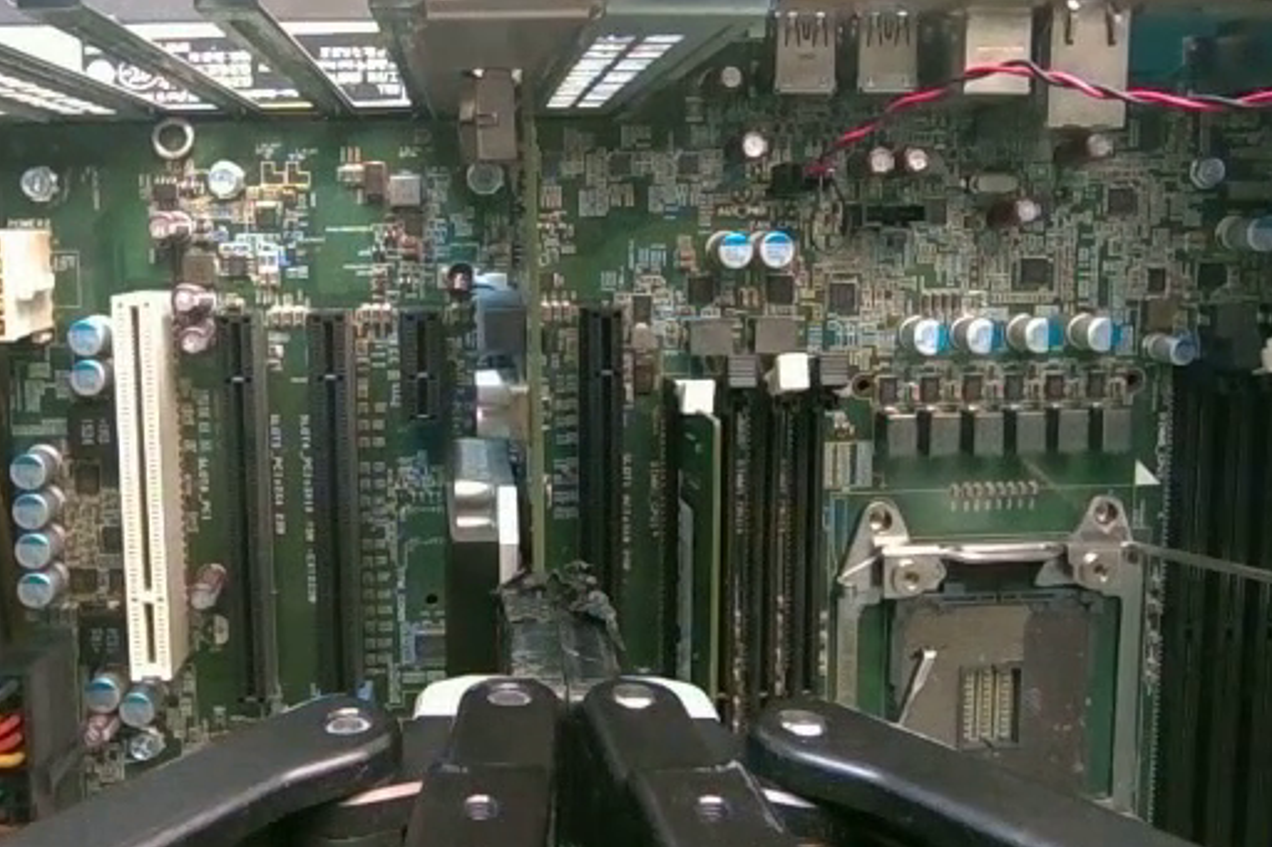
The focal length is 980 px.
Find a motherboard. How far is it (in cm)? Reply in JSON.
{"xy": [831, 403], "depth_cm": 21.8}
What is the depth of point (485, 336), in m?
0.176
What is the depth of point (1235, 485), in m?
0.234
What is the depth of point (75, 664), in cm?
22.3
